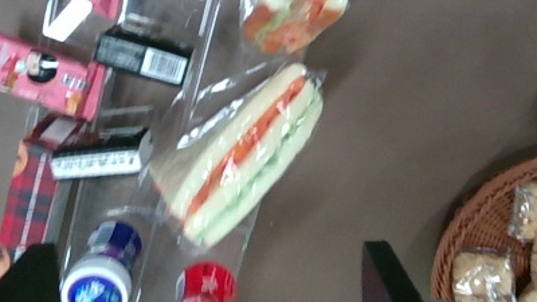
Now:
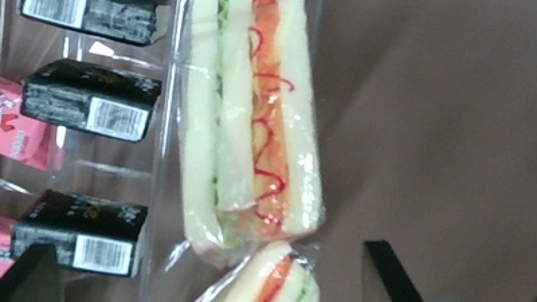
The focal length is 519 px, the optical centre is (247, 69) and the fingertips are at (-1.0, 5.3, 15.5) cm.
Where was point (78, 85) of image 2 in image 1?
out of view
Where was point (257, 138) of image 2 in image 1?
out of view
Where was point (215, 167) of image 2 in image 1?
out of view
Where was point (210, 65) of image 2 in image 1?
out of view
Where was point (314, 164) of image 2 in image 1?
out of view
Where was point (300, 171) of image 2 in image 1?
out of view
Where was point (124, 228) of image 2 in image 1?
[180, 50]
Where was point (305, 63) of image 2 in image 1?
out of view
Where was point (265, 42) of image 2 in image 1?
out of view
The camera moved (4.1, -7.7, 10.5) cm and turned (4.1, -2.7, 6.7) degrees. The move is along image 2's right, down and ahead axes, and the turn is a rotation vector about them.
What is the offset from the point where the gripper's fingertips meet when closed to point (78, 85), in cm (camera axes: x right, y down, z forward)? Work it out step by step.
Same point in image 1: out of view, so can't triangulate
Depth ~ 29.0 cm
Right of the camera = (x - centre x) * depth / focal length = (78 - 247) * 29.0 / 519 = -9.4 cm
Down from the camera = (y - centre y) * depth / focal length = (85 - 69) * 29.0 / 519 = 0.9 cm
From the fingertips = (right, down, depth) - fingertips = (-9.4, 0.9, 29.0) - (-1.0, 5.3, 15.5) = (-8.4, -4.4, 13.5) cm
Between the fingers? no
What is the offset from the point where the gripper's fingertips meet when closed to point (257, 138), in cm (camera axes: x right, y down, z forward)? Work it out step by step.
Same point in image 1: out of view, so can't triangulate
Depth ~ 19.7 cm
Right of the camera = (x - centre x) * depth / focal length = (257 - 247) * 19.7 / 519 = 0.4 cm
Down from the camera = (y - centre y) * depth / focal length = (138 - 69) * 19.7 / 519 = 2.6 cm
From the fingertips = (right, down, depth) - fingertips = (0.4, 2.6, 19.7) - (-1.0, 5.3, 15.5) = (1.4, -2.7, 4.2) cm
Between the fingers? no
